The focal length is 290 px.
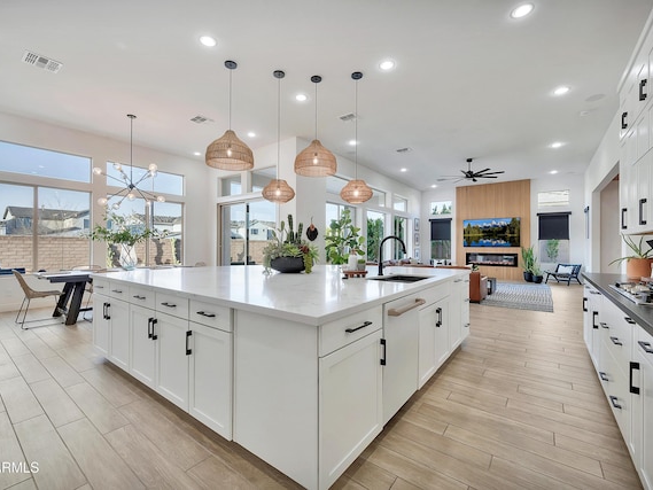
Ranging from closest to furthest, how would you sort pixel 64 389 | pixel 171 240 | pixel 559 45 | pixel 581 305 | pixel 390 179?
pixel 64 389 < pixel 559 45 < pixel 581 305 < pixel 171 240 < pixel 390 179

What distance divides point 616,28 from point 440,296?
318cm

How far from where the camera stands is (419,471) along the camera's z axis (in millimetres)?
1478

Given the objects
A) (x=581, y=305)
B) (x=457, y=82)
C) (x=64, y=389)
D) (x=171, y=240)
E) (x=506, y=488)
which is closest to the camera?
(x=506, y=488)

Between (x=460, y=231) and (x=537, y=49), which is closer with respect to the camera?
(x=537, y=49)

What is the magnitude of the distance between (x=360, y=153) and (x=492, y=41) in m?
4.02

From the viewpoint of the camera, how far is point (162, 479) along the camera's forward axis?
1399 mm

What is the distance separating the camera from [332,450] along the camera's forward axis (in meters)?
1.27

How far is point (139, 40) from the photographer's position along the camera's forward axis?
3.01 meters

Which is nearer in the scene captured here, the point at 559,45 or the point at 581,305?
the point at 559,45

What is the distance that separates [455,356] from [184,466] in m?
2.58

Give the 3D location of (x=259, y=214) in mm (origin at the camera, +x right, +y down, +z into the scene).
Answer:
(-1584, -731, 6823)

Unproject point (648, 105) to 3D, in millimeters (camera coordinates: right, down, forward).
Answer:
(2382, -1035, 2166)

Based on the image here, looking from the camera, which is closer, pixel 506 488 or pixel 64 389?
pixel 506 488

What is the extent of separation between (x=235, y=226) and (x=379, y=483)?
260 inches

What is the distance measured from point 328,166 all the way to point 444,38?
1.74m

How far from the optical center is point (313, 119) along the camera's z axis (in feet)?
16.5

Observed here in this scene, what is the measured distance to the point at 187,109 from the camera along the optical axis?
15.0ft

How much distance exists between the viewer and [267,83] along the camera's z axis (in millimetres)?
3842

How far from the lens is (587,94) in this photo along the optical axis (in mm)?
4164

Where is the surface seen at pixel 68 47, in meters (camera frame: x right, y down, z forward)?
(-2.82, -2.15, 3.12)

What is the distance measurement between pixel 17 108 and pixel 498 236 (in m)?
12.7

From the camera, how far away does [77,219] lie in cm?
564
